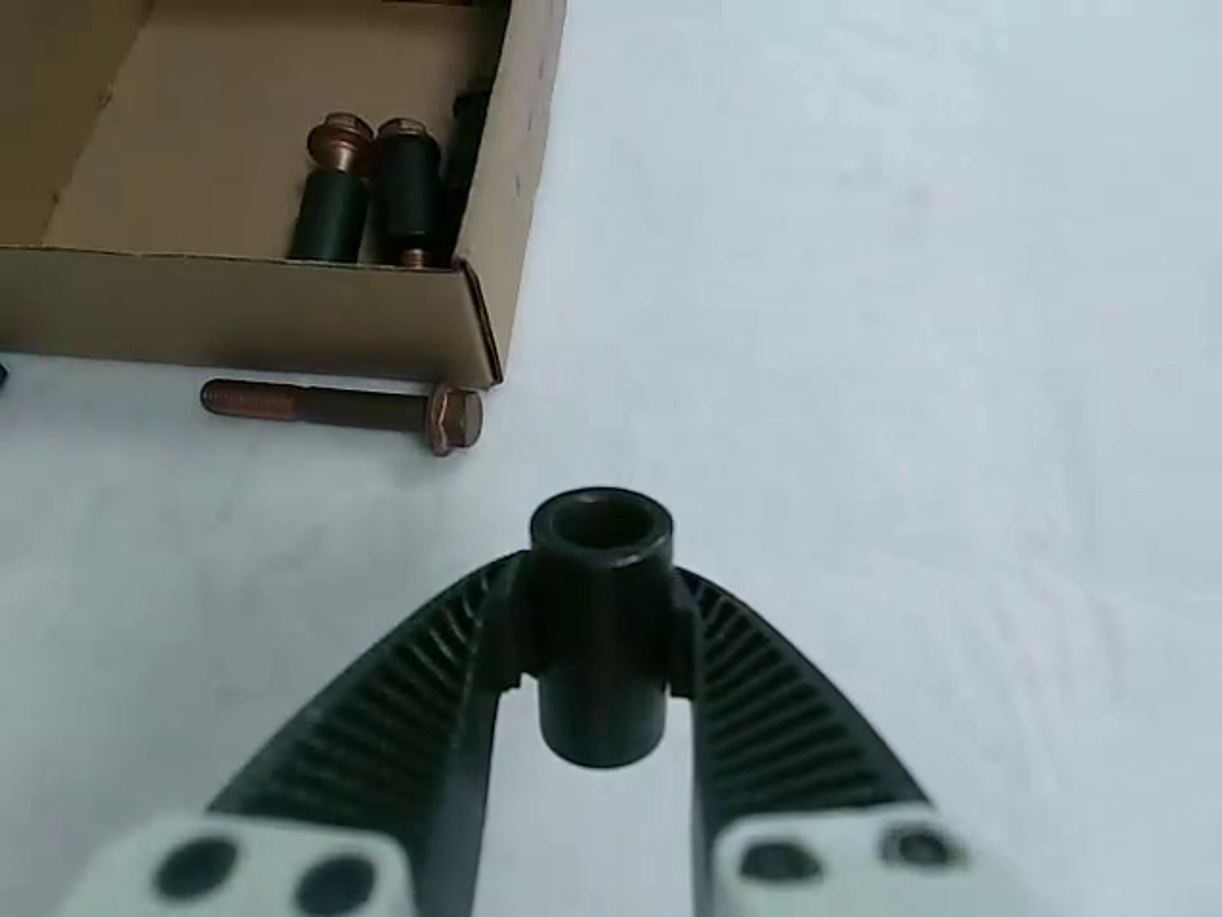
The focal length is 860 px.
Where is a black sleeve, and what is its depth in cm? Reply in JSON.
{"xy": [598, 591], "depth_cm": 11.8}
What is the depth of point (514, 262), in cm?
23.7
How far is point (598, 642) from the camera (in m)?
0.122
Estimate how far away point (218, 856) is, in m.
0.074
